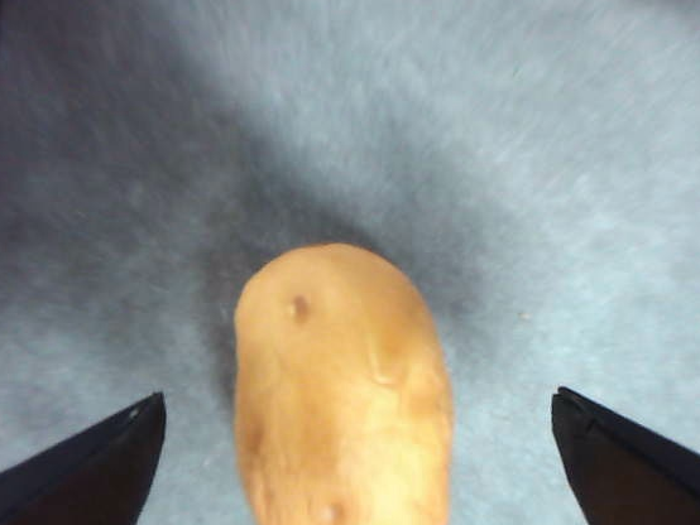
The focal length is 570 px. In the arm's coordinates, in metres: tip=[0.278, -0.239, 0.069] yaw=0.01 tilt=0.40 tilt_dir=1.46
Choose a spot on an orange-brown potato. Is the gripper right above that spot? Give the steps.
Orange-brown potato: pixel (341, 413)
Going straight down, the gripper lands at: (360, 409)
Offset right in the image ≈ -0.004 m
Offset up in the image ≈ -0.001 m
Image right, in the arm's axes = (cos(yaw), sin(yaw)) = (cos(0.01), sin(0.01)) = (1.000, 0.010)
Image up, in the arm's axes = (-sin(yaw), cos(yaw)) = (-0.010, 1.000)
Move = offset right × image right + offset up × image up = -0.004 × (1.000, 0.010) + (-0.001) × (-0.010, 1.000) = (-0.004, -0.001) m
Goal = tip + move = (0.278, -0.239) + (-0.004, -0.001) = (0.274, -0.240) m
Length of the move = √((-0.004)² + (-0.001)²) = 0.004 m
Lined up (within 0.02 m)? 0.004 < 0.02, so yes
